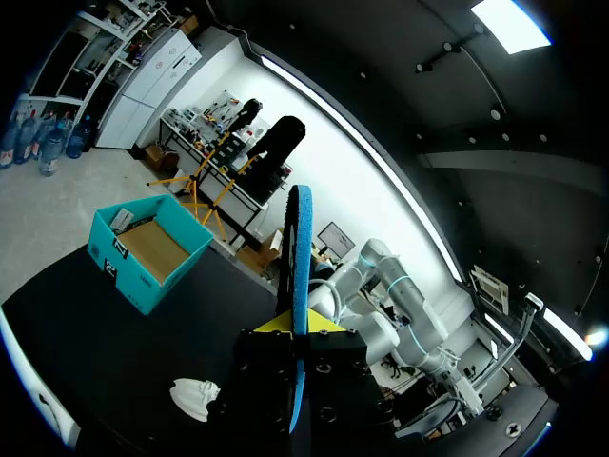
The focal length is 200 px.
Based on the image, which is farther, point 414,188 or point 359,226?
point 359,226

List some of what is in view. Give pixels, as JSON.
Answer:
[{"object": "insole", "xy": [300, 256]}]

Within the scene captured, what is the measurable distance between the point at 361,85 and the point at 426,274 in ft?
13.016

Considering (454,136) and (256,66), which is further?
(256,66)

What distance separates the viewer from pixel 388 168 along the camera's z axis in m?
2.843

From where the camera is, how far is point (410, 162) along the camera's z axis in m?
2.799

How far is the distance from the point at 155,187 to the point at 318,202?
8.431ft

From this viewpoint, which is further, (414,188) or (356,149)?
(356,149)

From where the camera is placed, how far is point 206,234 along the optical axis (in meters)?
0.752

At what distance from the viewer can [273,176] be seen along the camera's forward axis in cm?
267.9

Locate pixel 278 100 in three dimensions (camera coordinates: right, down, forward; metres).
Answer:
(-0.411, -2.226, 2.826)

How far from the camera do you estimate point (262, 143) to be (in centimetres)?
193.9

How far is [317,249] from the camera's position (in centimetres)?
321.0

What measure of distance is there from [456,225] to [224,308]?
4070mm

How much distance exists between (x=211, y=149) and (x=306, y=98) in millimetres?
1785

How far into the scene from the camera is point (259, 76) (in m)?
2.678

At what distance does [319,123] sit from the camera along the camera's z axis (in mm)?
2979

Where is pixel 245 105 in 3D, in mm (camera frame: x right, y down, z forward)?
(-742, -1671, 2167)
